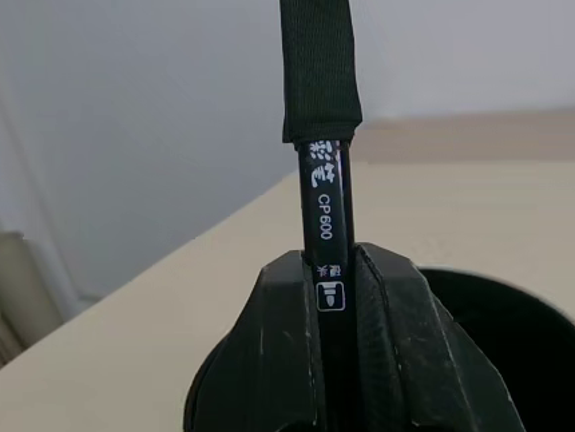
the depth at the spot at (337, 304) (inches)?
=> It's roughly 3.6 in from the lens.
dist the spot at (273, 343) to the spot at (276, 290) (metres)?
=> Straight line: 0.016 m.
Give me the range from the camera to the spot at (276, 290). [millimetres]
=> It's 82 mm away.
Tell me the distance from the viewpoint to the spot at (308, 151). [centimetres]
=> About 9.3 cm from the camera.
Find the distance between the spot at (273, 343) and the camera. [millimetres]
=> Roughly 67 mm from the viewpoint.
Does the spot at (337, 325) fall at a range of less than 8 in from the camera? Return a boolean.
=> true
